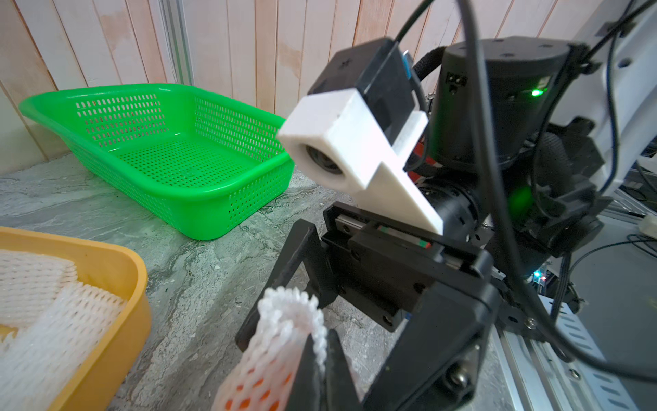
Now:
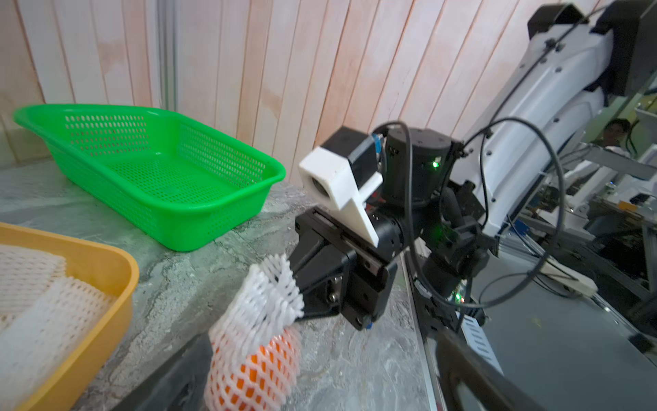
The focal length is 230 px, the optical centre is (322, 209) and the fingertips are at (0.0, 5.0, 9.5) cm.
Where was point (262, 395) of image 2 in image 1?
out of view
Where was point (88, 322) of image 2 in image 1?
[101, 333]
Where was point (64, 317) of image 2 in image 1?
[73, 330]
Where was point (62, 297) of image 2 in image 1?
[71, 307]
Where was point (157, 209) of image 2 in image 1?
[169, 197]
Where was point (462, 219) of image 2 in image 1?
[571, 180]
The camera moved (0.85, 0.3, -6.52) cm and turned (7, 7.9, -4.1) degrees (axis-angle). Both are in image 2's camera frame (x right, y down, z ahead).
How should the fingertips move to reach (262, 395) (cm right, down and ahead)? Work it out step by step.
Same point in image 1: out of view, so can't triangulate
Depth ≈ 13.9 cm
Right of the camera ≈ -3.6 cm
Down from the camera ≈ 10.5 cm
From the fingertips = (right, down, depth) - fingertips = (-3.6, 10.5, 13.9) - (0.0, 5.0, 9.5) = (-3.6, 5.5, 4.4) cm
Is that point where the fingertips would close? no
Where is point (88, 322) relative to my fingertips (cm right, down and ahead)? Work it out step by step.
Same point in image 1: (101, 333)
Lens distortion: small
Without the rotation = (101, 333) rotated by (-7, -7.9, 4.1) degrees = (-6, 377)
Disparity in x = -6 - 88 = -94 px
Pixels from centre = -6 - 322 = -328 px
Depth = (focal length × move right - pixels from centre × move ahead) / disparity = (230 × 0.85 - (-328) × (-6.52)) / (-94) = (195.5 - 2138.56) / (-94) = -1943.06 / (-94) = 20.7 cm
Right of the camera ≈ -21.1 cm
Down from the camera ≈ 9.4 cm
From the fingertips = (right, down, depth) - fingertips = (-21.1, 9.4, 20.7) - (0.0, 5.0, 9.5) = (-21.1, 4.4, 11.2) cm
Is that point where the fingertips would close? no
